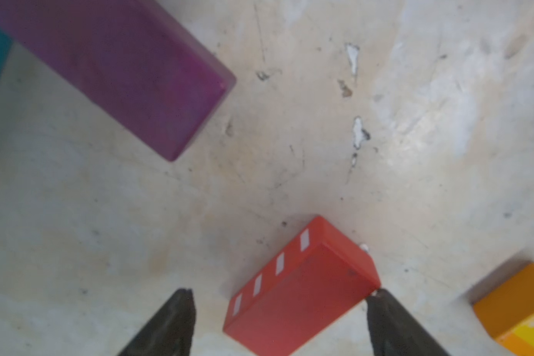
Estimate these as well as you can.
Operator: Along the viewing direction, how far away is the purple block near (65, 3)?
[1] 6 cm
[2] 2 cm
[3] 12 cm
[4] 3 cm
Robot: 1
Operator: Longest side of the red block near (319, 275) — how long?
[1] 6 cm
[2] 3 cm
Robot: 1
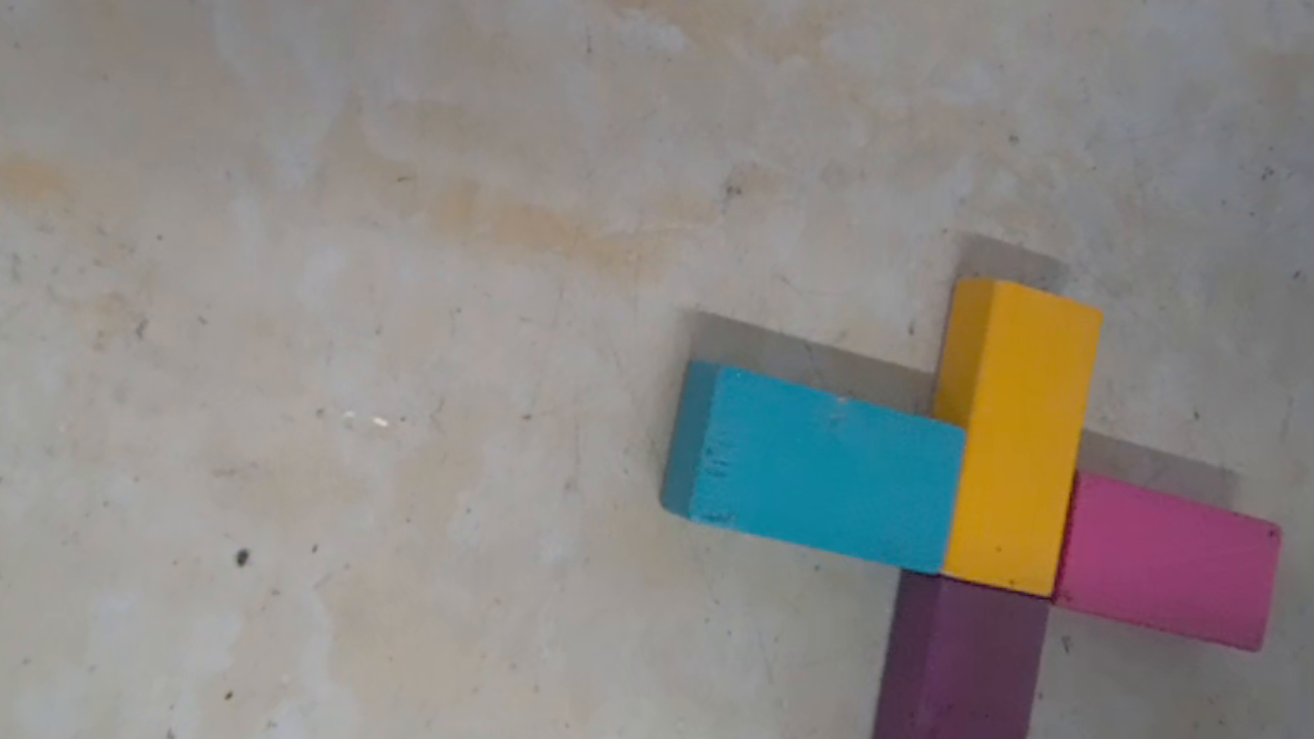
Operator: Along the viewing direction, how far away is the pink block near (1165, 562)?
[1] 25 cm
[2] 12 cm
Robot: 1
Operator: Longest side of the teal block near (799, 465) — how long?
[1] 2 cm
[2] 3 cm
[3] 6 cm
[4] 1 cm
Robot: 3
